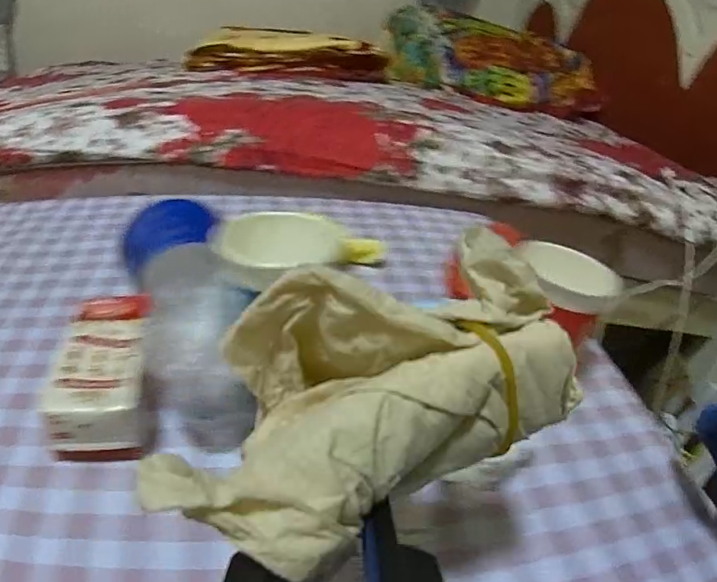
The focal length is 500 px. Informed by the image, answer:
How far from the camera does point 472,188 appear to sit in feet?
2.07

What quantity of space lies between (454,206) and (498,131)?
252 mm

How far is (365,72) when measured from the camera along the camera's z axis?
1155mm

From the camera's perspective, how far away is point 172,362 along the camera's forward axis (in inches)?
8.45

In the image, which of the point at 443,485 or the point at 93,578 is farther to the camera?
the point at 443,485

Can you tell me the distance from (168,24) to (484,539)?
2190mm

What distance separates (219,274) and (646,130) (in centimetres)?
131.7

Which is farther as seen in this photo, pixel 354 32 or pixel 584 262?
pixel 354 32

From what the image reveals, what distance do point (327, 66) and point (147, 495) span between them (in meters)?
1.22

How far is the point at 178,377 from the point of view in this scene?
0.704 feet

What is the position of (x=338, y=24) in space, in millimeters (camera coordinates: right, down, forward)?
(-70, -1177, 1936)

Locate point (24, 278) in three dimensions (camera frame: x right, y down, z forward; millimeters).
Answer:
(-289, -24, 362)

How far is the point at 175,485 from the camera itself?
9.0 cm

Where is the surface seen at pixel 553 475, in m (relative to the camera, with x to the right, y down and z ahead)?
(0.112, 0.100, 0.249)

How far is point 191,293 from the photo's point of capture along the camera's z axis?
0.24m

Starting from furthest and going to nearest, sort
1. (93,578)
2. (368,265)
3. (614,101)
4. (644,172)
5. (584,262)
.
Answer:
(614,101) → (644,172) → (368,265) → (584,262) → (93,578)

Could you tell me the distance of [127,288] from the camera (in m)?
0.37

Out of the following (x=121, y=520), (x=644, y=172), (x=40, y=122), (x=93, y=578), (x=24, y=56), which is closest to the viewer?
(x=93, y=578)

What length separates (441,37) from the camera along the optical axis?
140.2 centimetres

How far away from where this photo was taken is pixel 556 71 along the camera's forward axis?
4.372ft

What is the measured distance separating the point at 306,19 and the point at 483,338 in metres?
2.16

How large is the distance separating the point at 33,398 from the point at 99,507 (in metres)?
0.10

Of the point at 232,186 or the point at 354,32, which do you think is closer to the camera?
the point at 232,186
